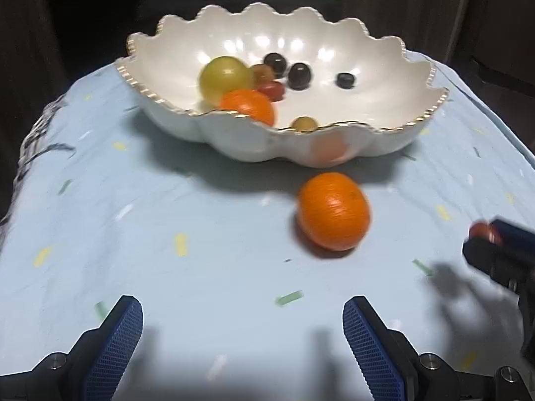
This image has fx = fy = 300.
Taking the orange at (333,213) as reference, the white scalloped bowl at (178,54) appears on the left side in the photo.
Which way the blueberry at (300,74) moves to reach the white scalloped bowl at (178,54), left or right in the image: left.
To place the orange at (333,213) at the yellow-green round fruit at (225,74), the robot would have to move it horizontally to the left in the image.
